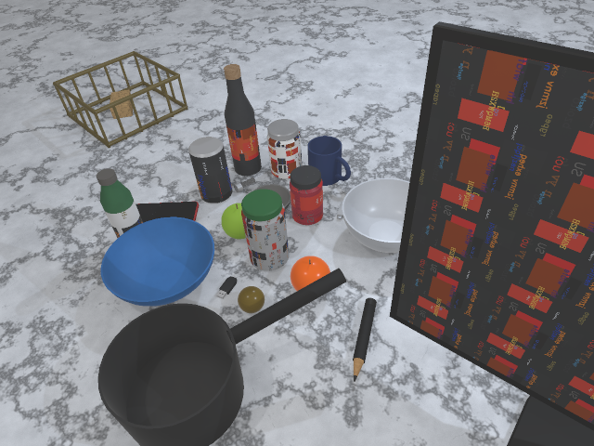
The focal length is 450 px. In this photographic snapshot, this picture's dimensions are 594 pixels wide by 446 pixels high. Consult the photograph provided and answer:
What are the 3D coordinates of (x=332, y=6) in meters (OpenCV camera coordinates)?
(0.134, -0.811, 1.690)

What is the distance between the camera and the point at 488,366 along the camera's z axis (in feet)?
1.642

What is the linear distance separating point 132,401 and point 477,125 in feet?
1.837

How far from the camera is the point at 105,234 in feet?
2.858

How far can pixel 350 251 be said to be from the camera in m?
0.805

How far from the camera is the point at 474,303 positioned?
17.91 inches

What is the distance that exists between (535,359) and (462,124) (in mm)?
257

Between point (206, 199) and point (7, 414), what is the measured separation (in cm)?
47.6

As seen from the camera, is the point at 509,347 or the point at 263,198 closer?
the point at 509,347

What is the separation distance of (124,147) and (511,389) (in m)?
0.941

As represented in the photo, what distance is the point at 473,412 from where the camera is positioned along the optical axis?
0.591m

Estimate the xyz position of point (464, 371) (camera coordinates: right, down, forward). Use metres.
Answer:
(0.234, 0.207, 0.632)

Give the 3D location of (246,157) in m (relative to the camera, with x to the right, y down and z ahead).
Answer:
(-0.106, -0.137, 0.945)

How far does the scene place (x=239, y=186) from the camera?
929mm

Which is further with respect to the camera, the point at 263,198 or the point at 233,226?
the point at 233,226

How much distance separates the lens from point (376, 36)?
1.467 m

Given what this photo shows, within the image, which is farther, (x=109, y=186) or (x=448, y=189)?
(x=109, y=186)

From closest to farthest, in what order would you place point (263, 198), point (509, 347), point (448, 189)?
point (448, 189) → point (509, 347) → point (263, 198)

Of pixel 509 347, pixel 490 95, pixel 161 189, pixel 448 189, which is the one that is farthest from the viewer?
pixel 161 189

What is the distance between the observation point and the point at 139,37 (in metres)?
1.573

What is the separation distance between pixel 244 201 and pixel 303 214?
153 mm

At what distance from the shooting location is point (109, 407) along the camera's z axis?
0.525 meters

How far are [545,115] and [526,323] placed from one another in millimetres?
213
